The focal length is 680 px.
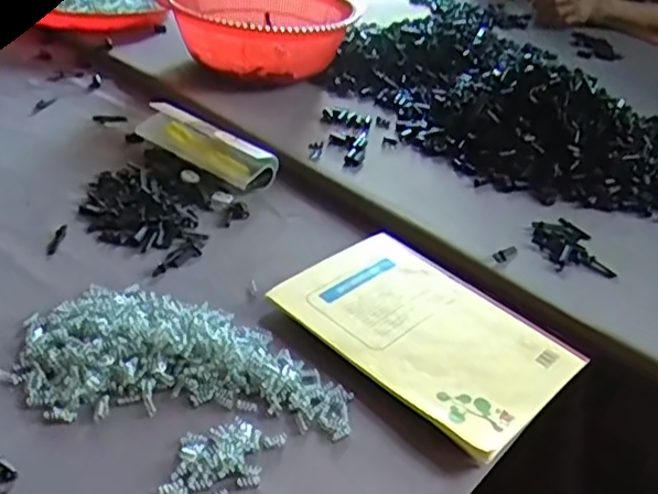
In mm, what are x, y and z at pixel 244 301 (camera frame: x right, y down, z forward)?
(-66, 43, 536)

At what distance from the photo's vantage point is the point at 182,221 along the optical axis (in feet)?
2.01

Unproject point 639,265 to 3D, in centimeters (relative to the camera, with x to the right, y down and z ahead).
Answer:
(27.4, 1.6, 58.6)

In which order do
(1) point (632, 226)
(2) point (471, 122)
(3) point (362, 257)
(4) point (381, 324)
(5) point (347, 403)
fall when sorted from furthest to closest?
1. (2) point (471, 122)
2. (1) point (632, 226)
3. (3) point (362, 257)
4. (4) point (381, 324)
5. (5) point (347, 403)

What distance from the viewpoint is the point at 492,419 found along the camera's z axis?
443 millimetres

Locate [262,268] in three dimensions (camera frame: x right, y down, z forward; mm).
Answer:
(-55, 18, 567)

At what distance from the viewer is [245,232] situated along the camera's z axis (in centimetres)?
61.6

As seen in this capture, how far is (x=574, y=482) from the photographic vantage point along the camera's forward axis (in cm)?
65.6

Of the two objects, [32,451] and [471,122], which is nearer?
[32,451]

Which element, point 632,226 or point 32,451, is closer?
point 32,451

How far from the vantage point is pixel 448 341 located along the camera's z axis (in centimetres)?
49.4

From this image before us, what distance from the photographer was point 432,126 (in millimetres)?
789

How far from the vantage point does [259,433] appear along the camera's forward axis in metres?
0.42

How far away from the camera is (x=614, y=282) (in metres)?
0.57

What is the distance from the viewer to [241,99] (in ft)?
2.72

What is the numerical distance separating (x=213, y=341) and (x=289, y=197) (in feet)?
0.77

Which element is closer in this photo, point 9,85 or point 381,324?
point 381,324

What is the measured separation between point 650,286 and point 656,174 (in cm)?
22.0

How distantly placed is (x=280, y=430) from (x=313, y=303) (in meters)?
0.12

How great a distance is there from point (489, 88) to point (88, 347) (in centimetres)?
55.7

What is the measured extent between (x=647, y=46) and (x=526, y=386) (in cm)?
105.4

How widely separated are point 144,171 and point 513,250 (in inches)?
14.12

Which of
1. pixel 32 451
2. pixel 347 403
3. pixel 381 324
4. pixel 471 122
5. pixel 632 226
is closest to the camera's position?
pixel 32 451
